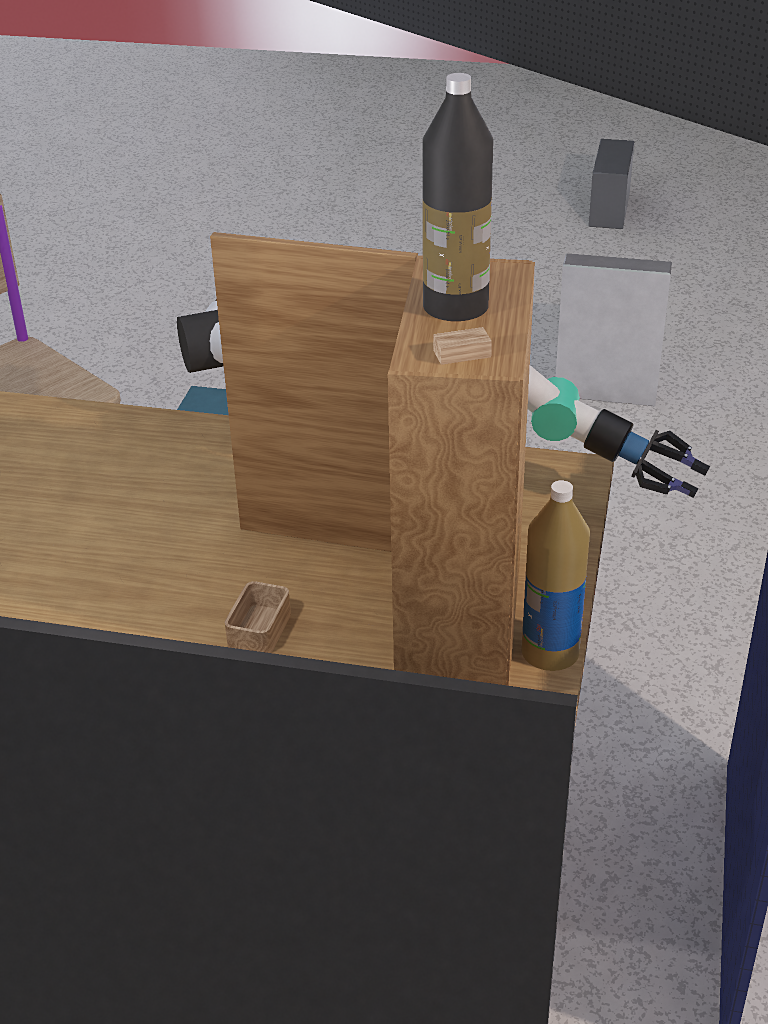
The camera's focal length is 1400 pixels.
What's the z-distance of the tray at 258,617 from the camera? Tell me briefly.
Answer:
From the lens, the tray at 258,617 is about 2.21 metres away.
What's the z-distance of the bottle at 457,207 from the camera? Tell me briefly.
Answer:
From the lens, the bottle at 457,207 is about 1.75 metres away.
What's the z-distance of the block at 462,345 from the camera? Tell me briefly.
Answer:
From the lens, the block at 462,345 is about 1.75 metres away.
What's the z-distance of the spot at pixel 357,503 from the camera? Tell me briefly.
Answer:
From the lens, the spot at pixel 357,503 is about 2.29 metres away.
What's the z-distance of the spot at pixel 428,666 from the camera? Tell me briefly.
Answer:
From the lens, the spot at pixel 428,666 is about 2.04 metres away.
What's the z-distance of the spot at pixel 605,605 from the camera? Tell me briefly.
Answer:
From the lens, the spot at pixel 605,605 is about 3.39 metres away.
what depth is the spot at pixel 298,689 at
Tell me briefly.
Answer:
The range from the camera to the spot at pixel 298,689 is 1.74 metres.
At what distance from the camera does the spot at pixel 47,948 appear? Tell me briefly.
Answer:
The camera sees the spot at pixel 47,948 at a depth of 2.22 metres.
